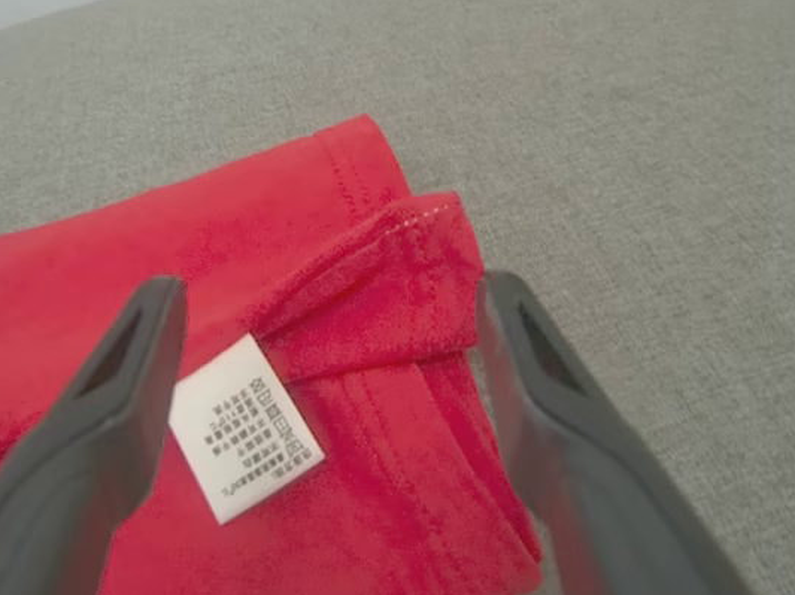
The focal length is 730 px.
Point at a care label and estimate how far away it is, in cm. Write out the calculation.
Position in the image: (239, 427)
Opposite edges: (200, 368), (273, 491)
Apparent size = sqrt((273 - 200)^2 + (491 - 368)^2) = 143 px
True size: about 3.1 cm
Depth = focal length * true size / apparent size = 730 * 3.1 / 143 = 15.8 cm
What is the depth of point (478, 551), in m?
0.137
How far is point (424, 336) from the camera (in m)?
0.168
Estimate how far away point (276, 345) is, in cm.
17.2
